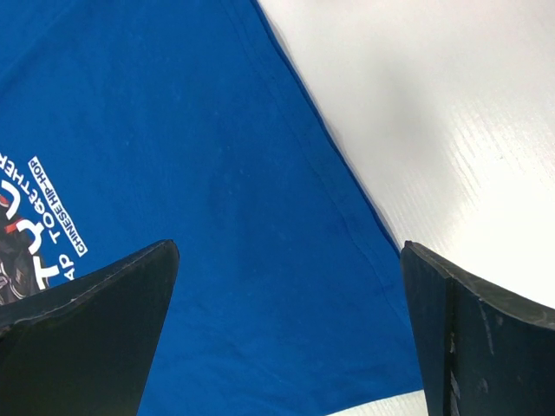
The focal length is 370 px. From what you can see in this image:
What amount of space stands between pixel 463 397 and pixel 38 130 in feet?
1.171

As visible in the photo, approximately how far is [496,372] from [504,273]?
153mm

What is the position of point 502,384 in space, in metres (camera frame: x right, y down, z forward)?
(0.044, 0.034, 0.069)

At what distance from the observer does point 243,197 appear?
0.255 metres

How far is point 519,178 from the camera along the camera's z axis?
19.2 cm

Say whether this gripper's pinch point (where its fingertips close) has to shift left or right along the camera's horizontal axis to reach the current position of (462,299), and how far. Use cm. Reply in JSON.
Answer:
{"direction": "right", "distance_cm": 4.2}

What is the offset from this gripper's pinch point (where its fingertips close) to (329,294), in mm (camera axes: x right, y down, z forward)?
(31, 39, 90)

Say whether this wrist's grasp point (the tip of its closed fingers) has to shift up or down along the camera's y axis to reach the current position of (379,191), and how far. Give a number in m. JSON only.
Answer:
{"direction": "up", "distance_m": 0.027}

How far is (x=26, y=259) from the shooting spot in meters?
0.344

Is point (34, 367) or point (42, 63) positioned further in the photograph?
point (42, 63)

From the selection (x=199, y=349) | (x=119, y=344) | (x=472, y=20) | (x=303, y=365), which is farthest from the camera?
(x=199, y=349)

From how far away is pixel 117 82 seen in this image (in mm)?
285

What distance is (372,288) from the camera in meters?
0.228

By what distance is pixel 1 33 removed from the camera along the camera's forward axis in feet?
1.066

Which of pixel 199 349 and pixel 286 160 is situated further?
pixel 199 349

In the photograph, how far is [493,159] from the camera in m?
0.195

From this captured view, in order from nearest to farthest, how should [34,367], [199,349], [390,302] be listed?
[34,367] < [390,302] < [199,349]

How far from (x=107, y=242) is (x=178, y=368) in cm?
11.5

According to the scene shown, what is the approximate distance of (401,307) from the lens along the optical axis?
223mm

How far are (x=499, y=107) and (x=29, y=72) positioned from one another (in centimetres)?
35.5

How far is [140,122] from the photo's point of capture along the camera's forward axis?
0.281 m

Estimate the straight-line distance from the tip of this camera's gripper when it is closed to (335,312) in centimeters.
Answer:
10.9

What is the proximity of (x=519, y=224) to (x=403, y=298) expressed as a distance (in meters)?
0.077

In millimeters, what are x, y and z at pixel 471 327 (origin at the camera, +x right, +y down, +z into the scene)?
(44, 27, 82)

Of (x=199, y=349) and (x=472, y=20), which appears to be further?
(x=199, y=349)

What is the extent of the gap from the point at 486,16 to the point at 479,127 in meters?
0.058

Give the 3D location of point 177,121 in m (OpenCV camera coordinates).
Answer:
(-0.071, -0.062, 0.269)
